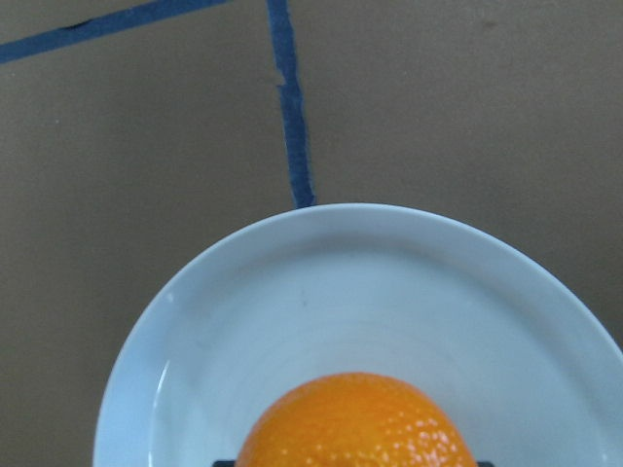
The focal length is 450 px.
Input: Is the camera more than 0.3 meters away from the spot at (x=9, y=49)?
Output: no
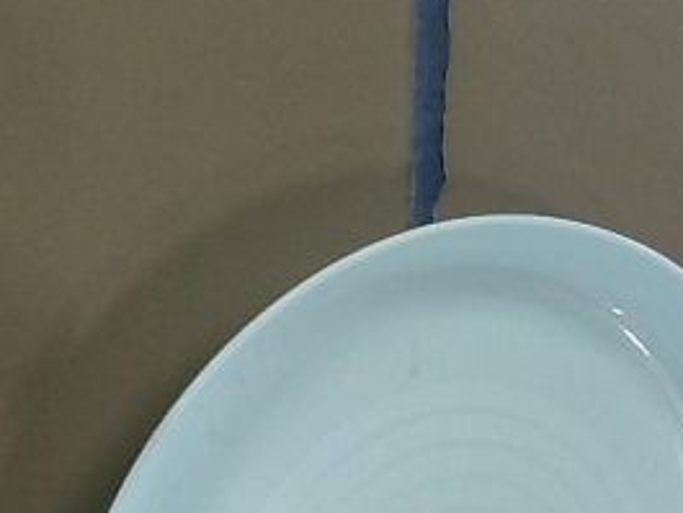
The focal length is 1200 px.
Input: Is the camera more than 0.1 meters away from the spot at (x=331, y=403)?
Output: yes
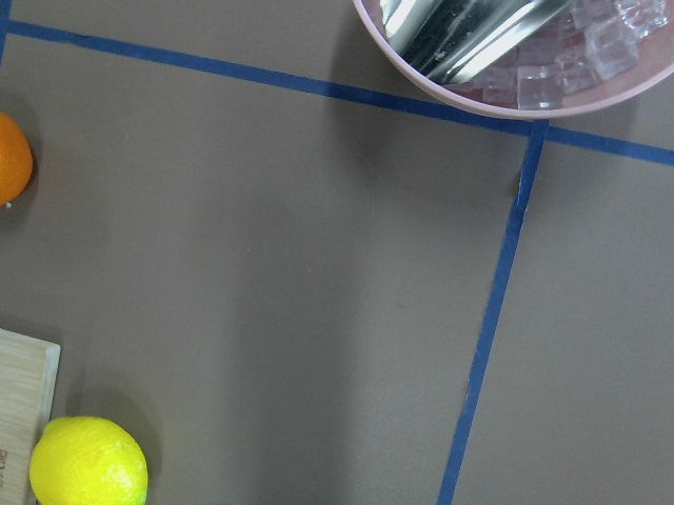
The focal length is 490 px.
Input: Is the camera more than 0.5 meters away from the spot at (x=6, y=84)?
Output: no
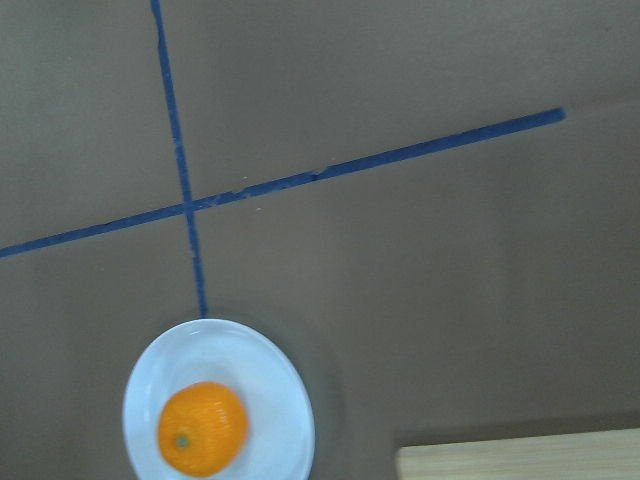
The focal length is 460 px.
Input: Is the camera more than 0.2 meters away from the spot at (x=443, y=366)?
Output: yes
